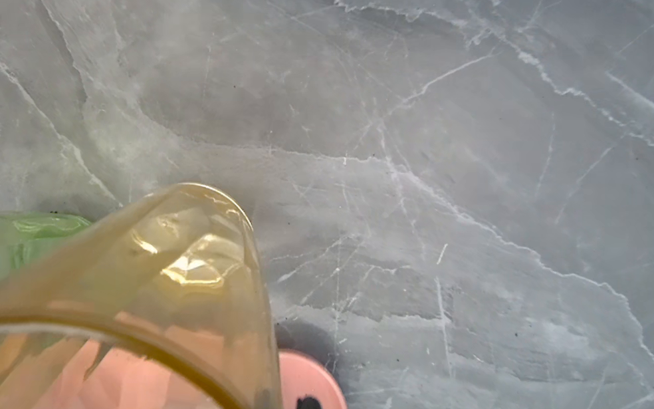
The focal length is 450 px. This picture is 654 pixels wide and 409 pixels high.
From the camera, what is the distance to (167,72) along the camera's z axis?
0.240 m

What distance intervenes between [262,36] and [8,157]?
157 mm

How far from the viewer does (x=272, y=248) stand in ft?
0.815

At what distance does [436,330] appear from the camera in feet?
0.839

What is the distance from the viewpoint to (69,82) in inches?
9.32

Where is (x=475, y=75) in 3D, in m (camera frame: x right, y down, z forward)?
(0.081, -0.067, 0.249)

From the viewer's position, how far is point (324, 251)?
0.820ft

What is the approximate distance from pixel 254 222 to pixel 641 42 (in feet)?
0.758

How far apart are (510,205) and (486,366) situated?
0.272 ft

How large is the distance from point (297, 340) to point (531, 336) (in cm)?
12.8

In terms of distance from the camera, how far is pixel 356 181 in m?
0.249

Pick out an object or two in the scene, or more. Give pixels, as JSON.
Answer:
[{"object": "yellow glass", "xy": [180, 263]}]

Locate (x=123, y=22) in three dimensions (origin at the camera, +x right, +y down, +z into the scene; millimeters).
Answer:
(-115, -96, 237)

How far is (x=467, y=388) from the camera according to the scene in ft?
0.848

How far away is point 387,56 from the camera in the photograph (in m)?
0.246
